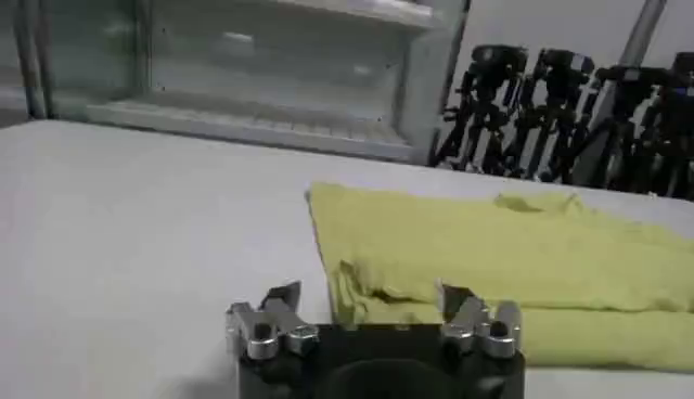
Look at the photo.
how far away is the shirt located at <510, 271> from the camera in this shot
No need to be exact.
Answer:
That's 320 mm.
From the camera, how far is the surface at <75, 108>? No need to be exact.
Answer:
Depth: 900 mm.
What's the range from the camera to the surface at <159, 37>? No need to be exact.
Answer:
It's about 1203 mm away.
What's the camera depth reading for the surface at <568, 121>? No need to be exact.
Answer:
1259 mm from the camera.
